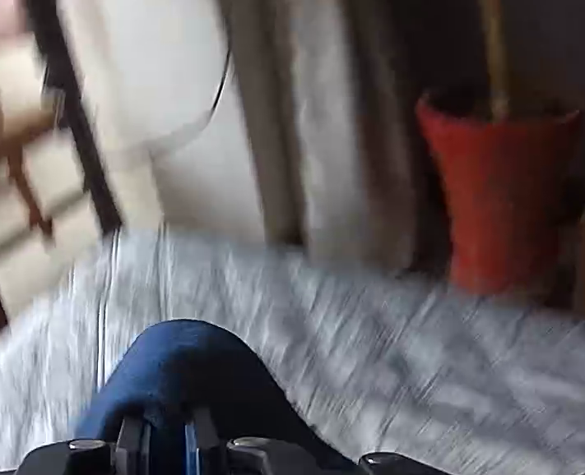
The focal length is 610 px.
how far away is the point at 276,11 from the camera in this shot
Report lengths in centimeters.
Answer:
95.2 centimeters
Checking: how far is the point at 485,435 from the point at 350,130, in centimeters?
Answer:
76.7 centimeters
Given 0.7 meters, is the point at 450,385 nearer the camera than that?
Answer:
yes
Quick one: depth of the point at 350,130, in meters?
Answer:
0.997 meters
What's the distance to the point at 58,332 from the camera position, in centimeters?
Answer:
40.1 centimeters
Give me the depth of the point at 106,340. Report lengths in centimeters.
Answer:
38.5 centimeters
